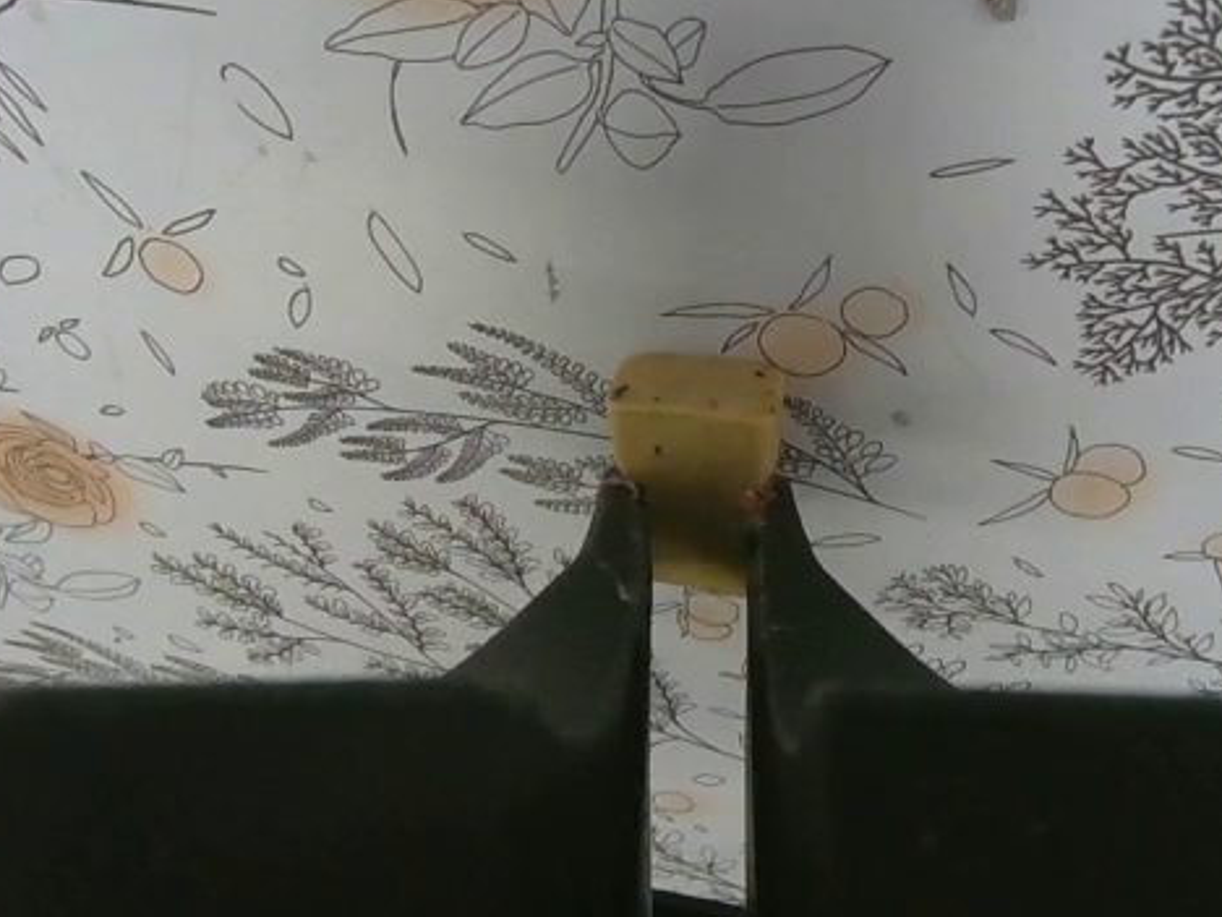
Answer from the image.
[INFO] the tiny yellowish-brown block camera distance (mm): 131
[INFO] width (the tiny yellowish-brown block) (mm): 21
